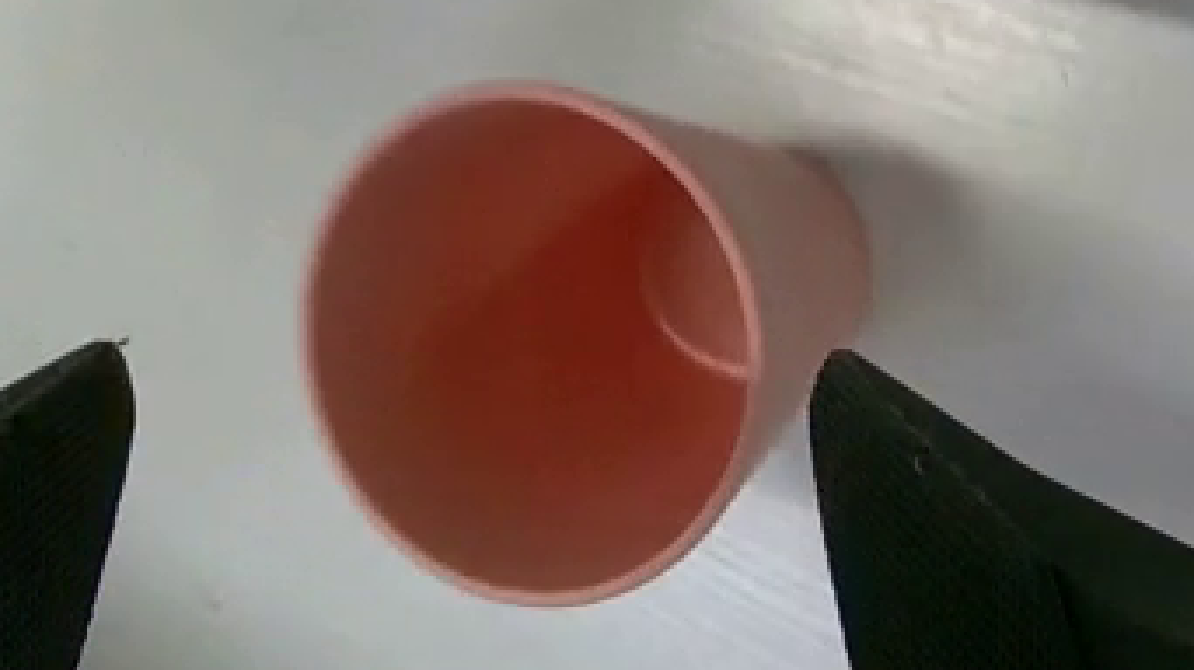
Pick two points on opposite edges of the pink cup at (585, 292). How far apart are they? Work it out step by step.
Physical size ≈ 8.6 cm
Endpoints: (499, 599), (636, 111)
Size in pixels = √((636 − 499)² + (599 − 111)²) = 507 px
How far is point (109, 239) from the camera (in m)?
0.438
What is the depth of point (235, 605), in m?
0.423
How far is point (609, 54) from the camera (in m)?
0.354
